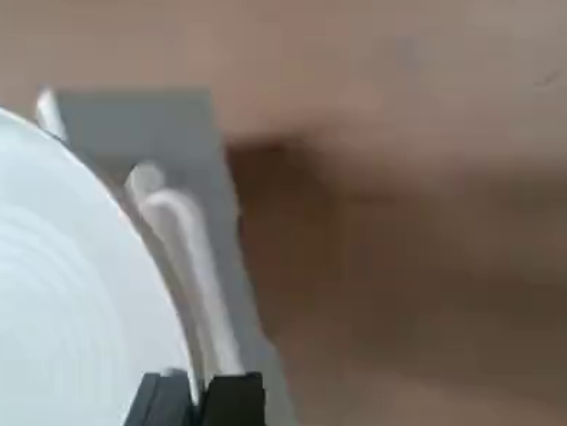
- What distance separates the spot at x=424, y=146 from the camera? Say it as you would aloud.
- Fifty-one centimetres
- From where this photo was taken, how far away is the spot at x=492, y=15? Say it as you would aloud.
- Forty-six centimetres
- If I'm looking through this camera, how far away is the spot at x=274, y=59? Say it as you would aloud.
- Fifty-eight centimetres
